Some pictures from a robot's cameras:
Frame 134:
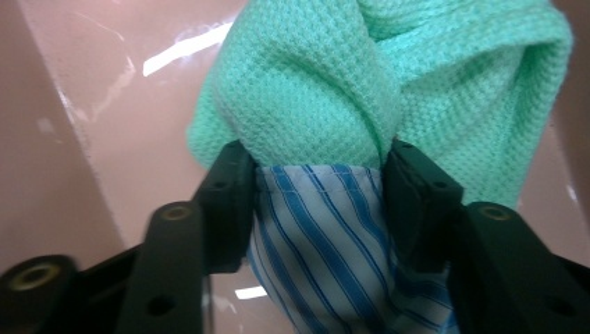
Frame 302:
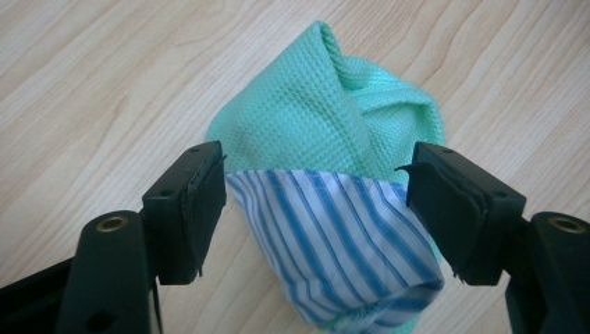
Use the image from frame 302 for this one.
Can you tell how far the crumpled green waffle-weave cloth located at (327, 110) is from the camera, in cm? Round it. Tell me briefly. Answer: Approximately 12cm.
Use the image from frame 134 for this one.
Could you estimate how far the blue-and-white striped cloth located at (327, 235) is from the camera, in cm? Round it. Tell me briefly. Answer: Depth: 9cm.
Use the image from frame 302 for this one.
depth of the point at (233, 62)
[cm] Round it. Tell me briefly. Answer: 18cm from the camera.
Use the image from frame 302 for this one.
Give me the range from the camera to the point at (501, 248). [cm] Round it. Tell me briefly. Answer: Approximately 7cm.
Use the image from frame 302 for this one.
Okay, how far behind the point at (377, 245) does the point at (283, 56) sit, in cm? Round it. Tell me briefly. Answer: I'd say 2cm.
